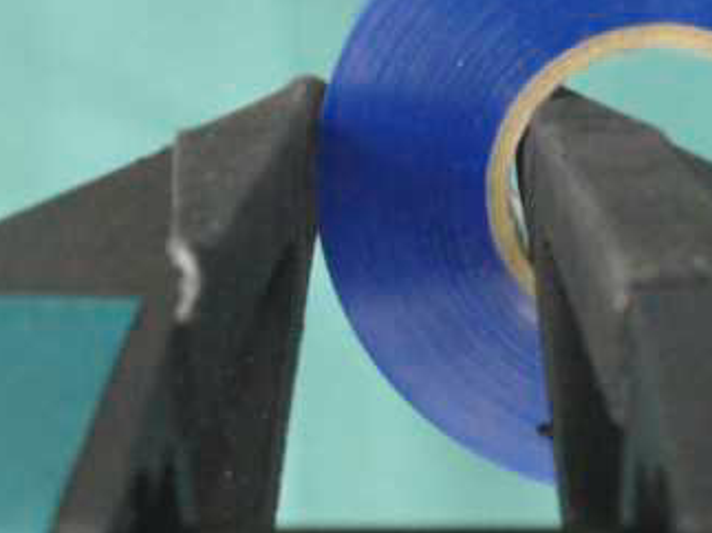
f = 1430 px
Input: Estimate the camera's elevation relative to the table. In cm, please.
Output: 25.8 centimetres
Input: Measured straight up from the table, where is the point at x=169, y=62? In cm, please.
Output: 0.0 centimetres
